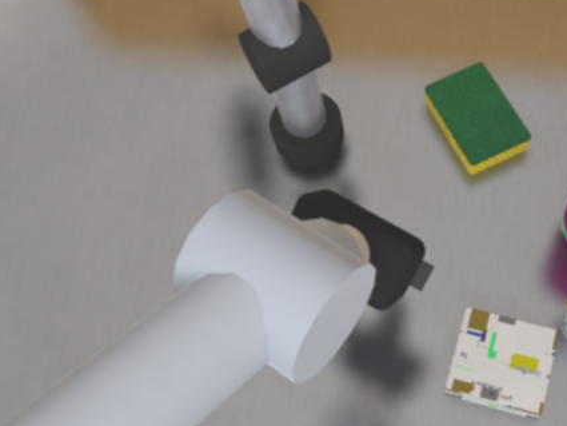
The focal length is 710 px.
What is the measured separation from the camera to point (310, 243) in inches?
14.71

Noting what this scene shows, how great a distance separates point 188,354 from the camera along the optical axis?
1.115 feet

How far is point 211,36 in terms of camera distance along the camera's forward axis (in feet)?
2.82

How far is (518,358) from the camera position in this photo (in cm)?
60.0

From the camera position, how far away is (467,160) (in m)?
0.71

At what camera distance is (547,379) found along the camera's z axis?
0.59 m

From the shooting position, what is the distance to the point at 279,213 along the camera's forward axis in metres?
0.40

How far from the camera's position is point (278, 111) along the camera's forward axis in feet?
2.48
